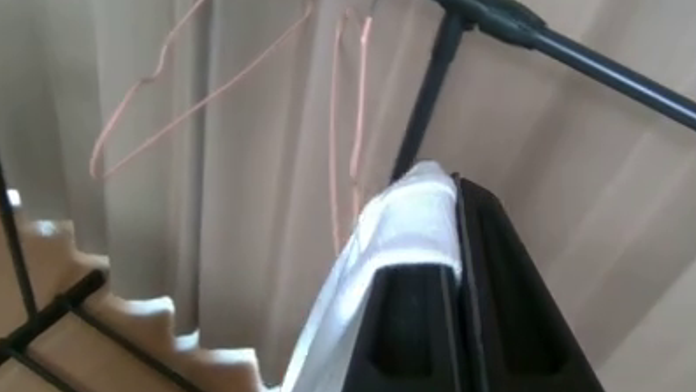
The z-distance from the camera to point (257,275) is 4.2 feet.
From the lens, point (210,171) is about 3.5 feet away.
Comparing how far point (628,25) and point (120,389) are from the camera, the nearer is point (628,25).
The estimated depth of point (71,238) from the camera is 5.5 feet.
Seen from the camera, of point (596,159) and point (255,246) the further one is point (255,246).
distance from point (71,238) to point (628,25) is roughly 5.1 feet
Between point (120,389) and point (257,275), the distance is 1.5 feet.
